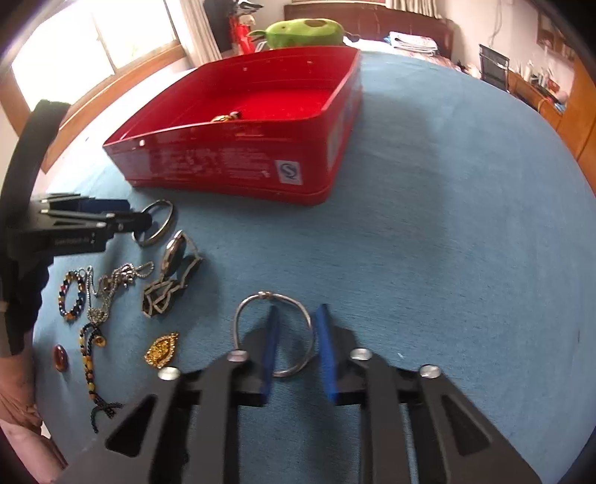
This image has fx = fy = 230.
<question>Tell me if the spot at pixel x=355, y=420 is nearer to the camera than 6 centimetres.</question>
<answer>no</answer>
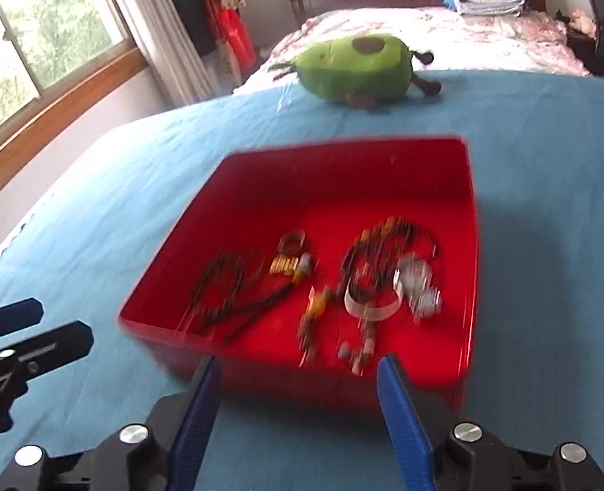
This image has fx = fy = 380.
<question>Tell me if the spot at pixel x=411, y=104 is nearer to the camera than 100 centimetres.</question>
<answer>yes</answer>
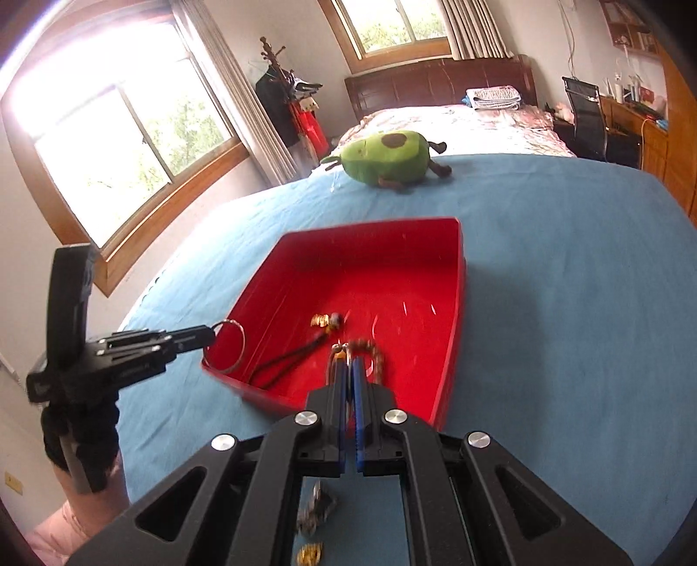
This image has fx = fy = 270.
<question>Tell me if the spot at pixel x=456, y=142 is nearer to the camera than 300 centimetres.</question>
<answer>yes</answer>
